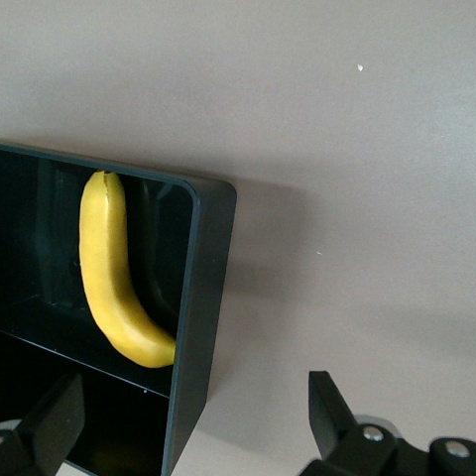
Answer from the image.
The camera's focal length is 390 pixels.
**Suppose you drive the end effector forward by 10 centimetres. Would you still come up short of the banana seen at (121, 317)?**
yes

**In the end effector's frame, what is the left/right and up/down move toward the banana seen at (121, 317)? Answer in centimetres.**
left by 7.5 centimetres, then down by 2.9 centimetres

